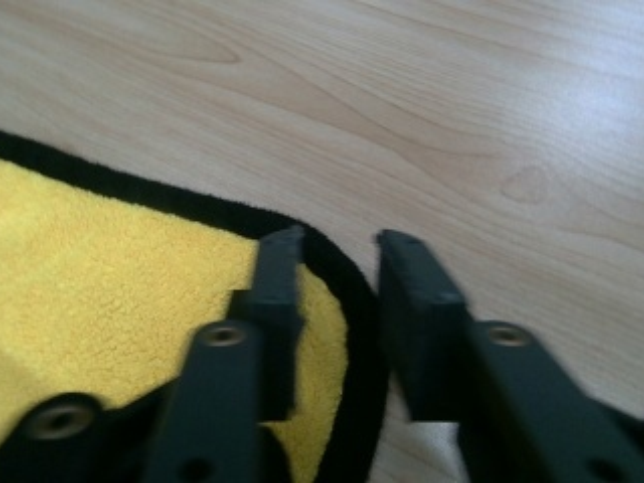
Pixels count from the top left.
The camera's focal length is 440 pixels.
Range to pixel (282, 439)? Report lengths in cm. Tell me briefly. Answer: The estimated depth of pixel (282, 439) from the camera is 9 centimetres.
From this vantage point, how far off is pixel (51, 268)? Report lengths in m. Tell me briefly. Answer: In this image, the depth of pixel (51, 268) is roughly 0.12 metres.
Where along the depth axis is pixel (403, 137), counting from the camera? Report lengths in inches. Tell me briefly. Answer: Seen from the camera, pixel (403, 137) lies at a depth of 5 inches.
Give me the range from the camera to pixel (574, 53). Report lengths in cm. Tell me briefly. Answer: Relative to the camera, pixel (574, 53) sits at a depth of 16 centimetres.
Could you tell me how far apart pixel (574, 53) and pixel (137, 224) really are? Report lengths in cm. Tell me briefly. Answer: Taking depth into account, pixel (574, 53) and pixel (137, 224) are 16 centimetres apart.
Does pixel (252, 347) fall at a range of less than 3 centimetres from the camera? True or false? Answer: False
